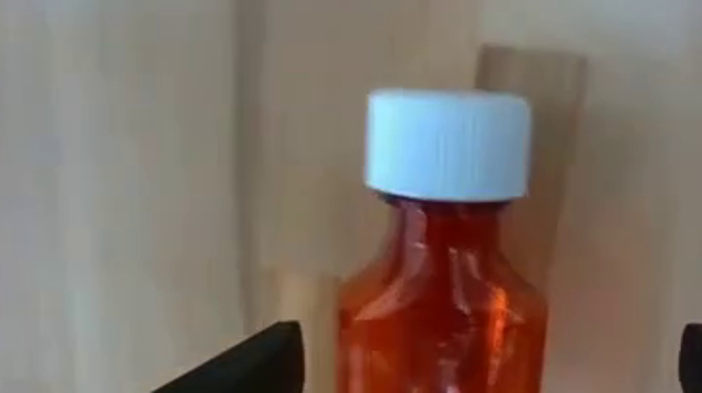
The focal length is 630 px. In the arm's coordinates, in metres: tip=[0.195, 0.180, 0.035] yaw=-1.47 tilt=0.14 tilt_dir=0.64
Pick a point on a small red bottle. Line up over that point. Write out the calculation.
Small red bottle: pixel (442, 378)
Spot straight below the gripper: (497, 346)
Gap right in the image ≈ -0.010 m
Gap up in the image ≈ -0.005 m
Image right, in the arm's axes = (cos(yaw), sin(yaw)) = (cos(-1.47), sin(-1.47)) = (0.101, -0.995)
Image up, in the arm's axes = (-sin(yaw), cos(yaw)) = (0.995, 0.101)
Move = gap right × image right + gap up × image up = -0.010 × (0.101, -0.995) + (-0.005) × (0.995, 0.101) = (-0.006, 0.009) m
New position = tip + move = (0.195, 0.180) + (-0.006, 0.009) = (0.189, 0.189) m
Length of the move = √((-0.006)² + 0.009²) = 0.011 m
Lined up before the move (within 0.02 m)? 0.011 < 0.02, so yes
